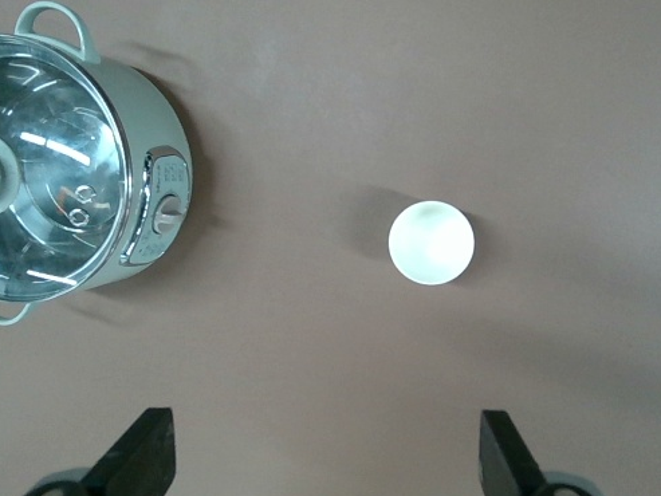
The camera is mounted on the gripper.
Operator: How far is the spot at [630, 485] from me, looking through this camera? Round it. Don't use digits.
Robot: fifty-five centimetres
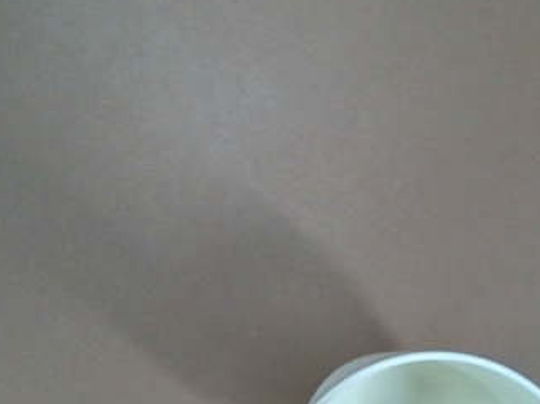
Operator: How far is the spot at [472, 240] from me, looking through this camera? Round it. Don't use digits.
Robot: twenty-five centimetres
